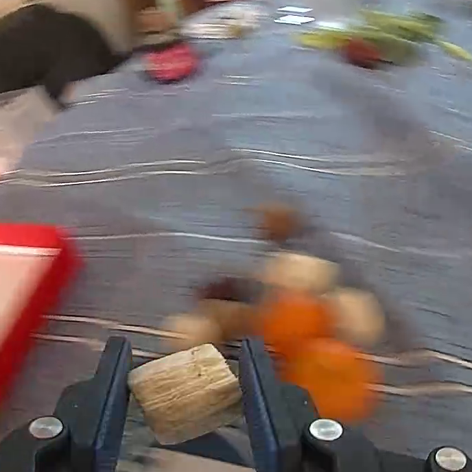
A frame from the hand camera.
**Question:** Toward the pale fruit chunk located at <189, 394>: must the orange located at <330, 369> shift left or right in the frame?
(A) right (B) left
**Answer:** (B) left

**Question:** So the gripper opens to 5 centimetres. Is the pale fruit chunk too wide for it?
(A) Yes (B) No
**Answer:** (B) No

